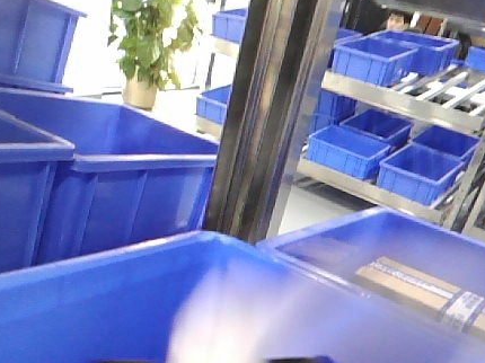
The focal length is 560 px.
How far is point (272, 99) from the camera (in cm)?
69.6
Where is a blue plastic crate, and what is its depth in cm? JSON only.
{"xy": [337, 148], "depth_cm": 240.4}
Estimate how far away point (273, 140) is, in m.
0.710
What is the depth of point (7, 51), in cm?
95.1
